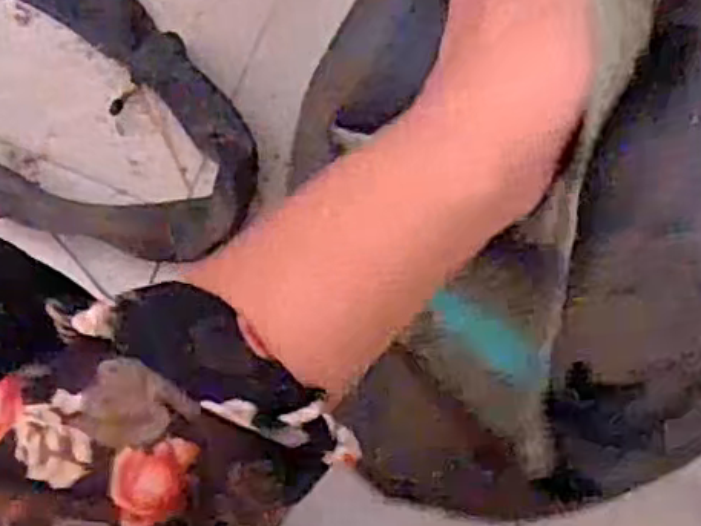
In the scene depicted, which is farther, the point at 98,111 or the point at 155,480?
the point at 98,111

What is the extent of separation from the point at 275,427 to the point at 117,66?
0.585m

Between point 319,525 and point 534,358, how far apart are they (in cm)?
50.9

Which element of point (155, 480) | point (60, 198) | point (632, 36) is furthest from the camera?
point (60, 198)

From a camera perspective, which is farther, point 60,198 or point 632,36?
point 60,198

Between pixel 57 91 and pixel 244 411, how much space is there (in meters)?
0.590

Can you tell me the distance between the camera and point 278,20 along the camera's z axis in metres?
0.808

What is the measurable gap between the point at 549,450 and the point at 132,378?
173 millimetres

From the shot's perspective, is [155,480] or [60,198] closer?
[155,480]

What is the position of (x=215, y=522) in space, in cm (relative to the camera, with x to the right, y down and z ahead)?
(-3.9, 7.6, 25.9)

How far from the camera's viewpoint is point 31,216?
0.720 metres

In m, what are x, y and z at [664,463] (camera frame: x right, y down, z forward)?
(0.109, 0.071, 0.334)

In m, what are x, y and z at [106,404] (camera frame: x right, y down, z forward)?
(-0.065, 0.038, 0.238)

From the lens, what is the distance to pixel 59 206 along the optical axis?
728mm

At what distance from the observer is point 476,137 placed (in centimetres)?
26.6

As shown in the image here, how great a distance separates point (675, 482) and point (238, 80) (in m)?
0.489

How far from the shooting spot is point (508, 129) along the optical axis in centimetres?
26.7

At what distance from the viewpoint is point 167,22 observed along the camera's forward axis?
31.35 inches

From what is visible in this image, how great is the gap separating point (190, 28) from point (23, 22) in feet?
0.459

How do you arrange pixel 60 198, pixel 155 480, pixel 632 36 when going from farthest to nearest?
pixel 60 198
pixel 632 36
pixel 155 480

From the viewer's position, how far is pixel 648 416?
33.0 cm

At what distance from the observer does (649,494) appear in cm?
78.1

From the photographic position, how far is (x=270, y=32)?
2.642 ft
